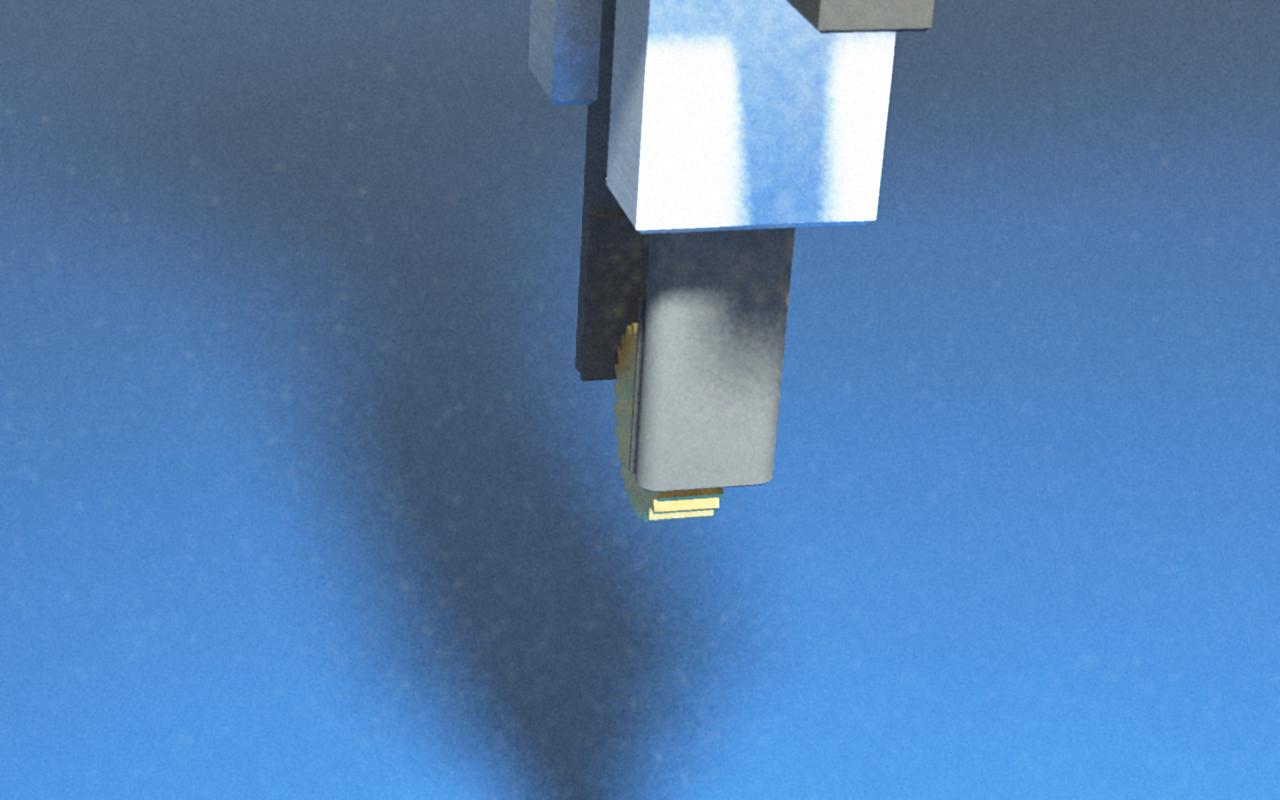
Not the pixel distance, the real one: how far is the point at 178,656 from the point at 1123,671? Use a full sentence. Measured point to point, the point at 178,656 and the point at 1123,671 are 21.7cm apart.
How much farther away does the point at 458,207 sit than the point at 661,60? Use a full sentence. Seen from the camera, the point at 458,207 lies further off than the point at 661,60 by about 70.2cm.
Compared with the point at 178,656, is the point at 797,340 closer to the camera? No.
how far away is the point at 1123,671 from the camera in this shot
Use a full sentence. The point at 1123,671 lies at roughly 53.4cm from the camera.
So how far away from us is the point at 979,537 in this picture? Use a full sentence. The range from the camera to the point at 979,537 is 61.5cm.
